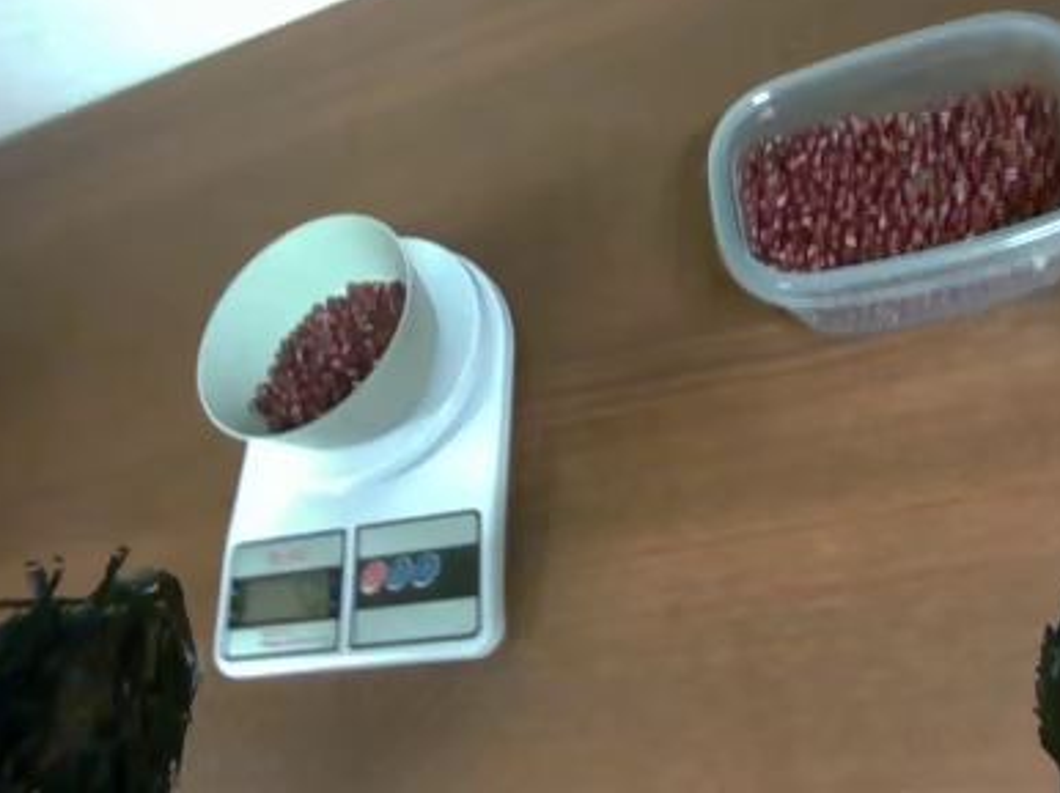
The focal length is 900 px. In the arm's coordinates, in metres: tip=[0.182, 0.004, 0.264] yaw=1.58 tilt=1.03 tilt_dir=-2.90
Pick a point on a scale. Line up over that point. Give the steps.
Scale: pixel (372, 519)
Where the gripper would land: (911, 783)
Error right in the image ≈ -0.231 m
Error up in the image ≈ 0.115 m
Image right, in the arm's axes = (cos(yaw), sin(yaw)) = (cos(1.58), sin(1.58)) = (-0.009, 1.000)
Image up, in the arm's axes = (-sin(yaw), cos(yaw)) = (-1.000, -0.009)
Move = error right · image right + error up · image up = -0.231 · (-0.009, 1.000) + 0.115 · (-1.000, -0.009) = (-0.113, -0.232) m
Goal = tip + move = (0.182, 0.004) + (-0.113, -0.232) = (0.069, -0.228) m
Distance to move = √((-0.113)² + (-0.232)²) = 0.258 m
Lined up before the move (within 0.02 m)? 0.258 ≥ 0.02, so no
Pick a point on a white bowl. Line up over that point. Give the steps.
White bowl: pixel (341, 253)
Where the gripper would land: (911, 783)
Error right in the image ≈ -0.244 m
Error up in the image ≈ 0.246 m
Image right, in the arm's axes = (cos(yaw), sin(yaw)) = (cos(1.58), sin(1.58)) = (-0.009, 1.000)
Image up, in the arm's axes = (-sin(yaw), cos(yaw)) = (-1.000, -0.009)
Move = error right · image right + error up · image up = -0.244 · (-0.009, 1.000) + 0.246 · (-1.000, -0.009) = (-0.244, -0.246) m
Goal = tip + move = (0.182, 0.004) + (-0.244, -0.246) = (-0.062, -0.242) m
Distance to move = √((-0.244)² + (-0.246)²) = 0.346 m
Lined up before the move (within 0.02 m)? 0.346 ≥ 0.02, so no
